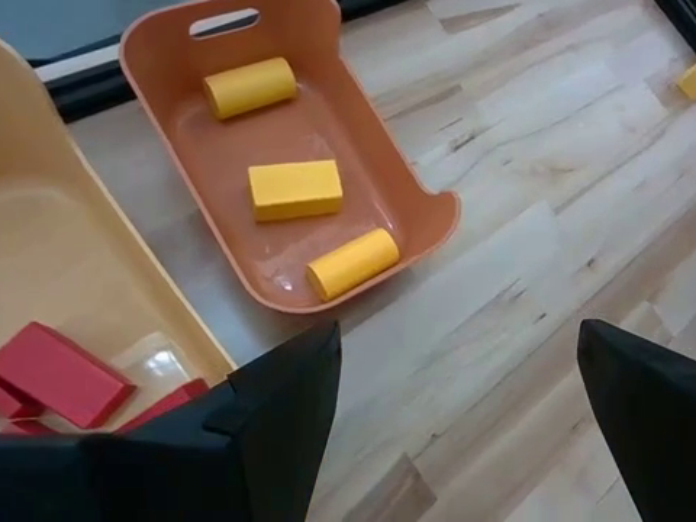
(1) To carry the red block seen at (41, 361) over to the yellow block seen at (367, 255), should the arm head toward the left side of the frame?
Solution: No.
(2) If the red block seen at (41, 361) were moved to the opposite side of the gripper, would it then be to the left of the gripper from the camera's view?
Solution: No.
